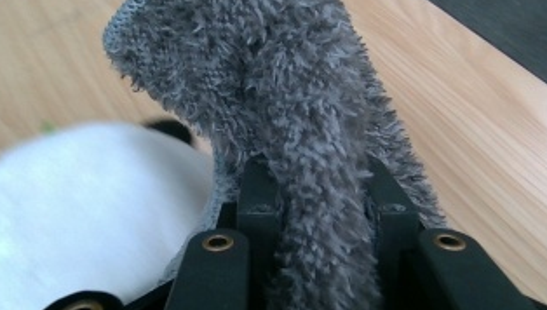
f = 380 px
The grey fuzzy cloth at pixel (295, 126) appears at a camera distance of 8.6 cm.
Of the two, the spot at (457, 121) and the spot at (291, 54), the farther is the spot at (457, 121).
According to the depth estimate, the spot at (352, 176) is 8.1 cm from the camera.
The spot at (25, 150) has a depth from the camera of 16.0 cm.
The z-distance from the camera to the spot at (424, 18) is 31.9 cm.
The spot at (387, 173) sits 8.8 cm from the camera.
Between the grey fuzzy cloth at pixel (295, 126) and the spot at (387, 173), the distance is 2.4 cm.
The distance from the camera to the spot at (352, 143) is 8.5 cm.
